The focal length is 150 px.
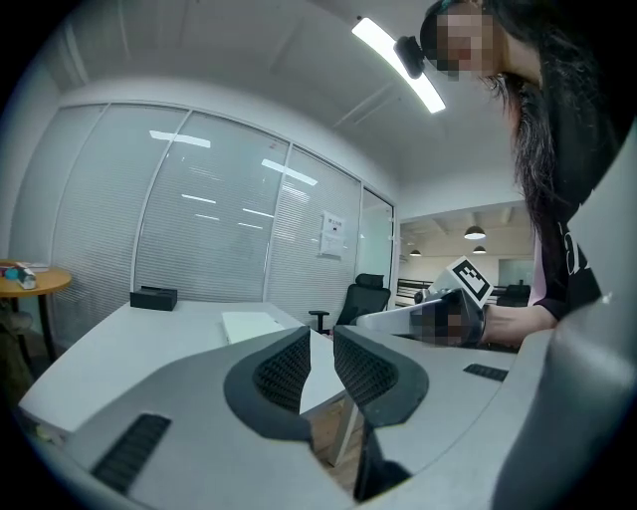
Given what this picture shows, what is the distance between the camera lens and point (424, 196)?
6.590ft

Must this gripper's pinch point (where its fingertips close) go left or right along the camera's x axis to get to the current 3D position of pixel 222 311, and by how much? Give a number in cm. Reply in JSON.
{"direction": "left", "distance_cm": 60.0}

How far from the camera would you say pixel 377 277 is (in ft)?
4.889

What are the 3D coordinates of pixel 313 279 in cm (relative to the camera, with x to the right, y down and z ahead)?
(-6.3, 24.6, 147.0)

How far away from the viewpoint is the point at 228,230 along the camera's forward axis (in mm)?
1059

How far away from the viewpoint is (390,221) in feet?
7.632

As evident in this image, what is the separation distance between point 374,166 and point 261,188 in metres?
1.783

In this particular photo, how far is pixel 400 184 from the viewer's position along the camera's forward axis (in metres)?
2.369

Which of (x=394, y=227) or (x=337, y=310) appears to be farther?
(x=394, y=227)

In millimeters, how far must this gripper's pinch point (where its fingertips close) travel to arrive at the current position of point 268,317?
709

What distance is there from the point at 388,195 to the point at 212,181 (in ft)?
7.737

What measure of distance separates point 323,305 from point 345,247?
691mm

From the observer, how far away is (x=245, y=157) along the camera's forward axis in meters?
1.103

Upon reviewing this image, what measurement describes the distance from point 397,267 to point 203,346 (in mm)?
2578

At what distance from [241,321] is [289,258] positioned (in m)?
0.796

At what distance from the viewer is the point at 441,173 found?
176.4cm

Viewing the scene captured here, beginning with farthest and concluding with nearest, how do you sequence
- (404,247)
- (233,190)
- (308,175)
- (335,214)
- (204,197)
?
(404,247) → (335,214) → (308,175) → (233,190) → (204,197)

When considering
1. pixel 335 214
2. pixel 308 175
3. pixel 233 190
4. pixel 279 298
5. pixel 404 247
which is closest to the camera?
pixel 233 190

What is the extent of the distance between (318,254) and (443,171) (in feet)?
7.511

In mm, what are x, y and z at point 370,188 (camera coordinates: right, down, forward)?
(728, -934, 1973)

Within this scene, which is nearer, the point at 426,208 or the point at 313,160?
the point at 313,160

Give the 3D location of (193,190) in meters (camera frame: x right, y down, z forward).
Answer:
(-0.954, -0.485, 0.894)

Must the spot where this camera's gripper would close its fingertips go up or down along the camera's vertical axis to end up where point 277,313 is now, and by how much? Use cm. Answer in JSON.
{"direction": "down", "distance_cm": 34.2}

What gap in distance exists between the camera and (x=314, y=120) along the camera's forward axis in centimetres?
147.0

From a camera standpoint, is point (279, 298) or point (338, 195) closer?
point (279, 298)

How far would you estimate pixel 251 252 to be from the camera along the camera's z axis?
3.800ft

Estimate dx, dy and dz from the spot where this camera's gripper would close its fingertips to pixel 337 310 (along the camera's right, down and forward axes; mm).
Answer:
(202, 581, 1533)
